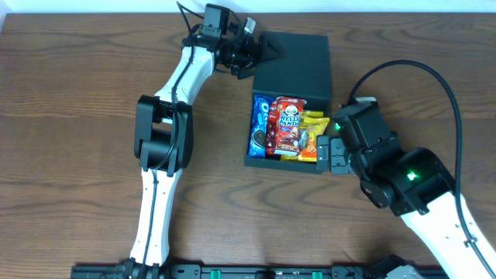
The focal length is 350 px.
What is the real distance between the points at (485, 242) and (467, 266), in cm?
3.7
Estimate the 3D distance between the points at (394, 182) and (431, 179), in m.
0.045
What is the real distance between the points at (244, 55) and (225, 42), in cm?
5.7
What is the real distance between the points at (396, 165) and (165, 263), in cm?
49.6
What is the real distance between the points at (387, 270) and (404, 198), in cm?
31.6
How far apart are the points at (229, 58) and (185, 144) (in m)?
0.310
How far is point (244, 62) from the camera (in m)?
0.869
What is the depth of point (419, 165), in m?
0.433
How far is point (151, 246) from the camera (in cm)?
67.2
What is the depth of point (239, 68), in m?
0.890
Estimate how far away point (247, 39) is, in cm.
86.0
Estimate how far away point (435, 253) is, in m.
0.441
